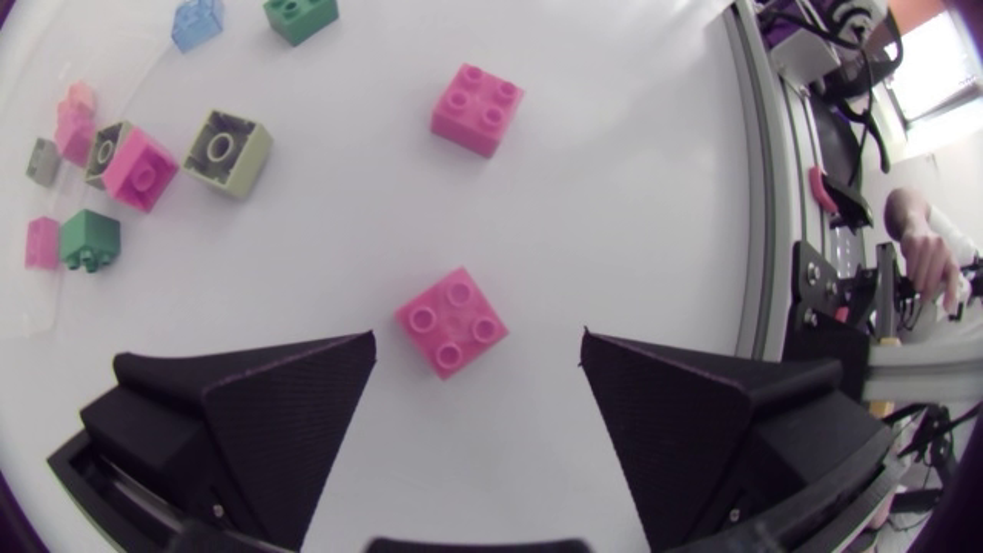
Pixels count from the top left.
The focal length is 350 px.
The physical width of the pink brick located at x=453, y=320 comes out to 3.1 centimetres.
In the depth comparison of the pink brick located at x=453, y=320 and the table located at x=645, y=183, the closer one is the pink brick.
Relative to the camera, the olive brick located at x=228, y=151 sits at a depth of 11.4 centimetres.
